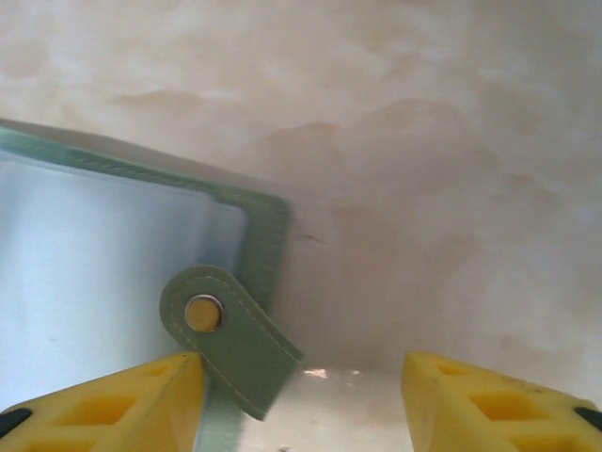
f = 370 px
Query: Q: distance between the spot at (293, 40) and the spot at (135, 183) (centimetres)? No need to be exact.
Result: 6 centimetres
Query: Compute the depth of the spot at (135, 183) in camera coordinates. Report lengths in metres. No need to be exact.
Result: 0.10 metres
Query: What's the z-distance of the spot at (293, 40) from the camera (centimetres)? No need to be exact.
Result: 10 centimetres
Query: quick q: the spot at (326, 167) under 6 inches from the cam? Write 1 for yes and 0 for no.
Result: 1
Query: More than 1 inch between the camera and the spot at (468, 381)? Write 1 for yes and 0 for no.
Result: 1
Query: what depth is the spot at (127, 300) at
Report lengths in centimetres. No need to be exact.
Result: 10 centimetres
